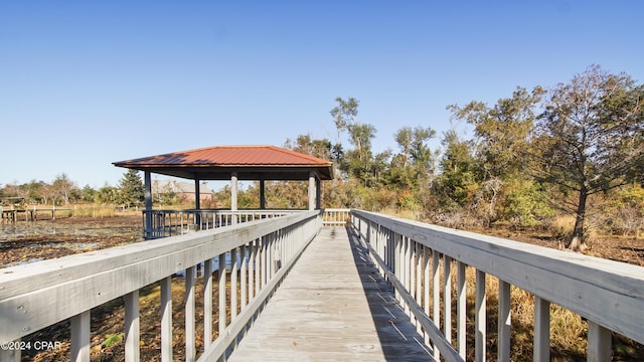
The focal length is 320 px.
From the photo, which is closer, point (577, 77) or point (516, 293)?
point (516, 293)

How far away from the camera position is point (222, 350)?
74.6 inches

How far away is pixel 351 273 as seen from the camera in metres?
4.86

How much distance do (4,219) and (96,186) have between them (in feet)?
59.6

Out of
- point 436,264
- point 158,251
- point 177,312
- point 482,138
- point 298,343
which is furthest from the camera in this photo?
point 482,138

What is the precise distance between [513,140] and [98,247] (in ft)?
64.6

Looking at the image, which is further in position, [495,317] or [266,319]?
[495,317]

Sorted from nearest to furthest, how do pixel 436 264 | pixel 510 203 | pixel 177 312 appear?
pixel 436 264 → pixel 177 312 → pixel 510 203

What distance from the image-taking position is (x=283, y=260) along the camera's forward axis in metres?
4.18

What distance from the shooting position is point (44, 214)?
115 feet

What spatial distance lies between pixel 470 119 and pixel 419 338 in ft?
67.1

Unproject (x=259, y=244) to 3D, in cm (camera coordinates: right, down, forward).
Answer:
(-59, 60, 302)

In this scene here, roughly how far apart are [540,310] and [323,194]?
79.7 ft

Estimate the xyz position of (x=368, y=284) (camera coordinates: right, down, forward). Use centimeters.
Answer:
(62, 136, 422)

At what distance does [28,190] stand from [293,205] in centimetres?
4372

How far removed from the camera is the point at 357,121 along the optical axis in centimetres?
3434

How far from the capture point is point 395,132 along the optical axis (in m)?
37.0

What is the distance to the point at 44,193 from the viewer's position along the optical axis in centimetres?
4444

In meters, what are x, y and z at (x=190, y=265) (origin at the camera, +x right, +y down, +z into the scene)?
(-0.62, 0.40, 1.52)

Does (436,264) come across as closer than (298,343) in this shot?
Yes

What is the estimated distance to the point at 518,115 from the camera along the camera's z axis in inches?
769

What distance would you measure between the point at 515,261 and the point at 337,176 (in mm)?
28597

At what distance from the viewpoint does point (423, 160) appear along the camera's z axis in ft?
113
